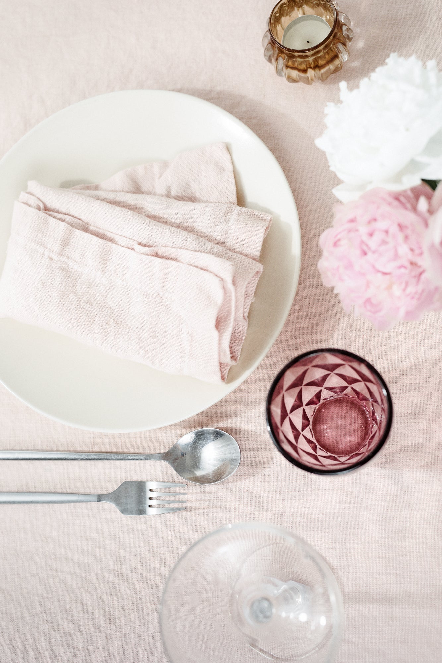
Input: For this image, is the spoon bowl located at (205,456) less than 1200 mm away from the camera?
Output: yes
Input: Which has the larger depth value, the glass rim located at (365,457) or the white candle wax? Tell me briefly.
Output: That's the white candle wax.
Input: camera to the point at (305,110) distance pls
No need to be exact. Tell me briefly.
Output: Roughly 575 mm.
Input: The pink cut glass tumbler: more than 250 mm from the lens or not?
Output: yes
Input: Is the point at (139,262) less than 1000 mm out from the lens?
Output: yes
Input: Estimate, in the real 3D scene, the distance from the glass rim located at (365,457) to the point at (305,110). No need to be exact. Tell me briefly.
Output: Roughly 282 mm in a straight line.
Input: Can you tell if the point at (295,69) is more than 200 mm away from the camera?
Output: yes
